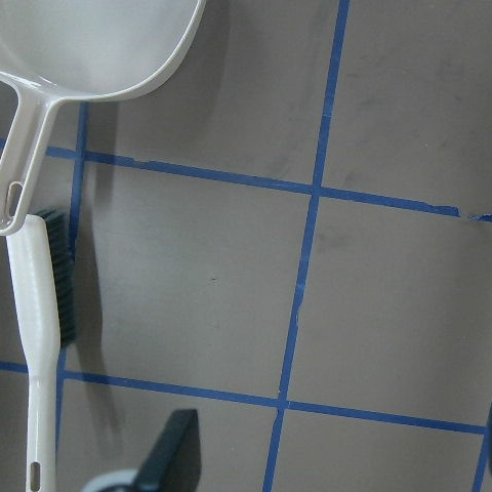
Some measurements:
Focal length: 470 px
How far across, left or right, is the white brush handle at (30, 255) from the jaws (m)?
Left: 0.270 metres.

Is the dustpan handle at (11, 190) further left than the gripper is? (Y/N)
Y.

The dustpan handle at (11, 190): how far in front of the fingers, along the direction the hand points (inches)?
9.9 inches.

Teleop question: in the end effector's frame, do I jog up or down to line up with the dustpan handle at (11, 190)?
Up.

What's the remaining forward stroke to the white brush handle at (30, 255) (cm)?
28.4 centimetres.

